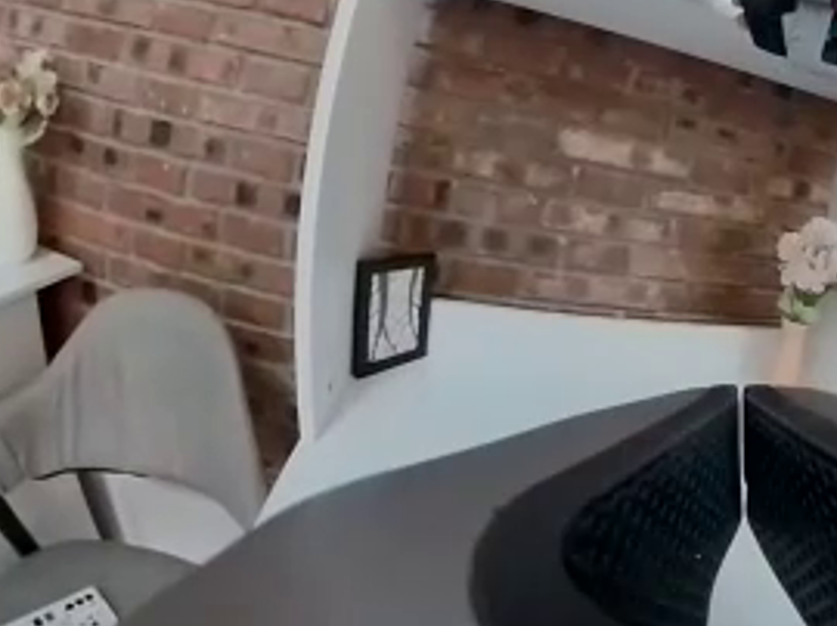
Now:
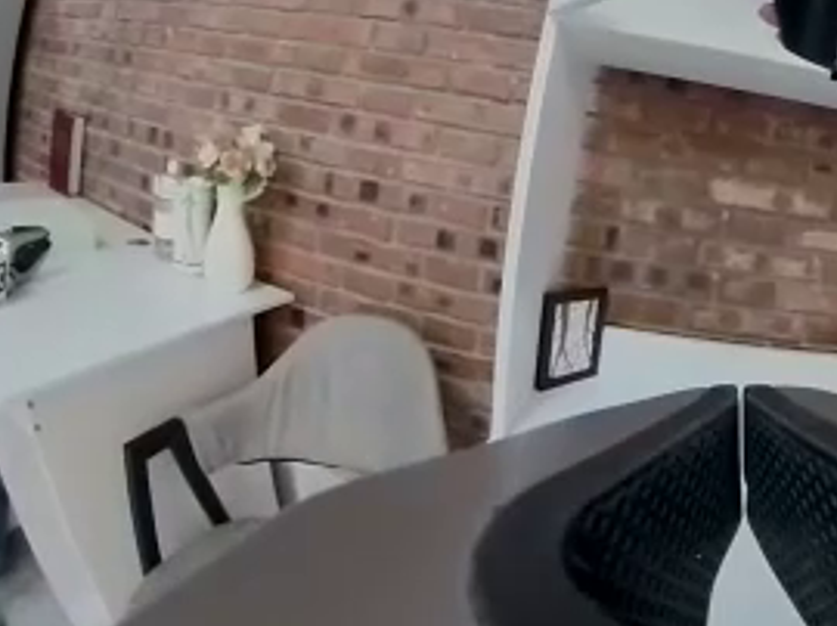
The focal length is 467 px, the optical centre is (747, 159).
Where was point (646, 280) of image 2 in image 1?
[482, 244]
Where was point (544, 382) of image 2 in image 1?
[362, 367]
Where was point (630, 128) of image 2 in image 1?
[468, 65]
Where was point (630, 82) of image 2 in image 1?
[473, 10]
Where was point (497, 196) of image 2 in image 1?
[303, 141]
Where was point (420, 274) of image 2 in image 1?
[217, 236]
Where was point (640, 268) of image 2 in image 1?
[475, 230]
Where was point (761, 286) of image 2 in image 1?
[613, 251]
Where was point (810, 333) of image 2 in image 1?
[666, 301]
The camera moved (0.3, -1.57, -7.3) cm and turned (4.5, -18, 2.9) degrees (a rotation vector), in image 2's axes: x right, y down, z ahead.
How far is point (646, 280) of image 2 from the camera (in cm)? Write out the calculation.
Same point in image 1: (482, 244)
Lens distortion: too large to triangulate
Estimated depth ≈ 81.4 cm
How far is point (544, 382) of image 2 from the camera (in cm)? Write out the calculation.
Same point in image 1: (362, 367)
Lens distortion: too large to triangulate
Estimated depth ≈ 62.9 cm
